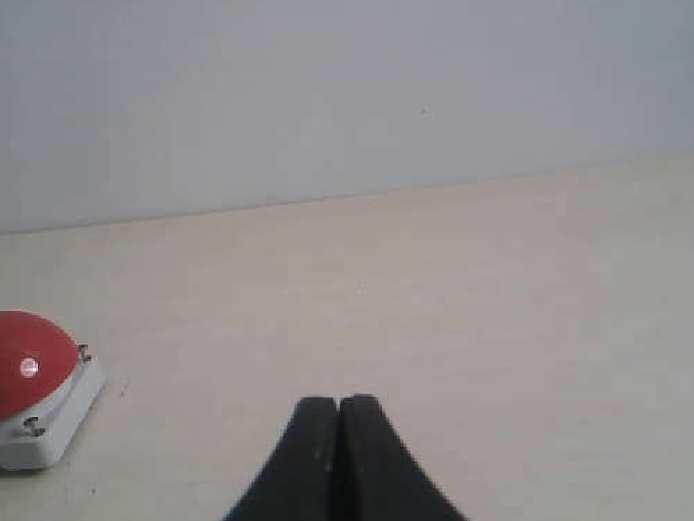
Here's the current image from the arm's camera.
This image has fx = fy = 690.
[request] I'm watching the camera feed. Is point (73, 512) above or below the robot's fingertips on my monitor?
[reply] below
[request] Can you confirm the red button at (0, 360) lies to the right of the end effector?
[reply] no
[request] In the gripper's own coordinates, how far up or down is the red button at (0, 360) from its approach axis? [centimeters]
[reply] 11.6 down
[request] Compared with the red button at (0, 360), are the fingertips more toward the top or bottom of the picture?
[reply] bottom
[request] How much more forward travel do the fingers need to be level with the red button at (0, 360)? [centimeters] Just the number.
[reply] 24.5
